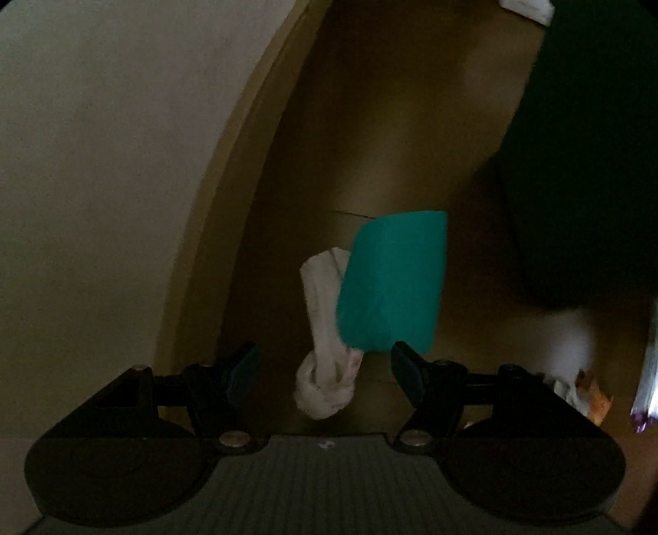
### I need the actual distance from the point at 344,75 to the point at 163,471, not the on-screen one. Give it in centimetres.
Best guess: 36 centimetres.

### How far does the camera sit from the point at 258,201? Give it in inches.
About 10 inches from the camera.

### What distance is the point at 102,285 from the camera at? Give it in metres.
It's roughly 0.14 metres from the lens.

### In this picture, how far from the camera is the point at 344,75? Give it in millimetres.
Roughly 291 millimetres from the viewpoint.

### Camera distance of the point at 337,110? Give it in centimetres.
28 centimetres.

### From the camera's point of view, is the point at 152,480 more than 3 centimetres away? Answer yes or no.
yes

